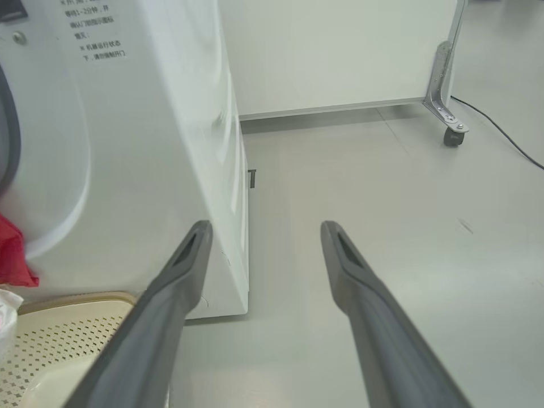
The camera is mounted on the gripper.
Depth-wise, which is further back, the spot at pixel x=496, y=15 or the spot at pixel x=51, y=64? I'd go with the spot at pixel x=496, y=15.
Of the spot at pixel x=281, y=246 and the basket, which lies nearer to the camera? The basket.
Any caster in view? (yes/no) Yes
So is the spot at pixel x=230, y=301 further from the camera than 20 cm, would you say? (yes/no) Yes
